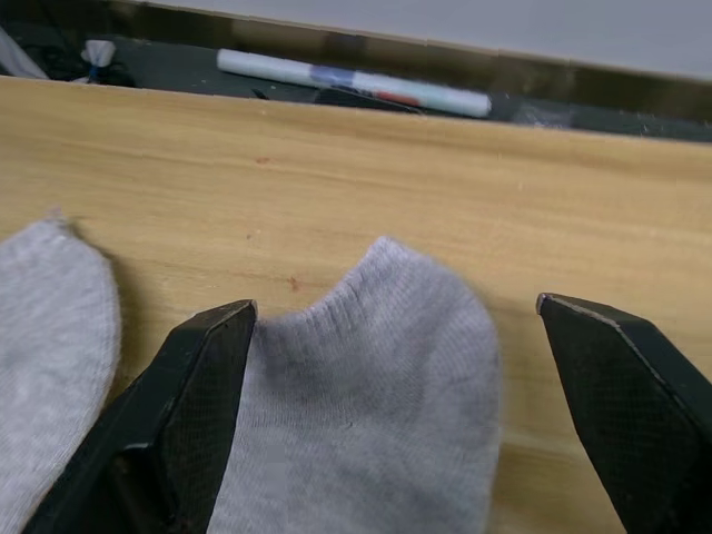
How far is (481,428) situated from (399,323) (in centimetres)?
3.2

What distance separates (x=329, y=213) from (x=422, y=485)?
84mm

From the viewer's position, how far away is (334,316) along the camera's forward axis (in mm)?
115

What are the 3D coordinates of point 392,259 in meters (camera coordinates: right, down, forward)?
(0.011, -0.001, 0.123)

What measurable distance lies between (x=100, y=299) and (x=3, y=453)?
4.2 centimetres

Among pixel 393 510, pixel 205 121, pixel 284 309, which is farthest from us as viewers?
pixel 205 121

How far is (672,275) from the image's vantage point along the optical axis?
129 mm

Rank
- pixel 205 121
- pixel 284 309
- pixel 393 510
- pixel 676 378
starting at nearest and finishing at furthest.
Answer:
pixel 676 378 < pixel 393 510 < pixel 284 309 < pixel 205 121

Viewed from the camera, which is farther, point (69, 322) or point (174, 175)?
point (174, 175)

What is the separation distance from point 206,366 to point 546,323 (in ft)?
0.239

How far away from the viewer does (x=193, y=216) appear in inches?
5.74

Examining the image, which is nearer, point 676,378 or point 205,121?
point 676,378

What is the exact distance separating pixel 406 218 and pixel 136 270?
0.087 metres

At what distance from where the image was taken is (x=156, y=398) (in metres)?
0.061

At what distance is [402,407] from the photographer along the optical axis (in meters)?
0.109

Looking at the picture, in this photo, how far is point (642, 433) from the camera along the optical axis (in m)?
0.066

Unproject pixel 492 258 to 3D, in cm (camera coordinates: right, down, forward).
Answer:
(4.2, -0.1, 13.2)

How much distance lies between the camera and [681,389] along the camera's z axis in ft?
0.201

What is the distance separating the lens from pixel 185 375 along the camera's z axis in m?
0.066

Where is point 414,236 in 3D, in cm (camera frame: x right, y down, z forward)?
(1.9, -0.8, 13.6)

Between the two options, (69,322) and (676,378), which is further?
(69,322)

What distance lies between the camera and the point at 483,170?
0.485ft

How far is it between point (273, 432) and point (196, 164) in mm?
97
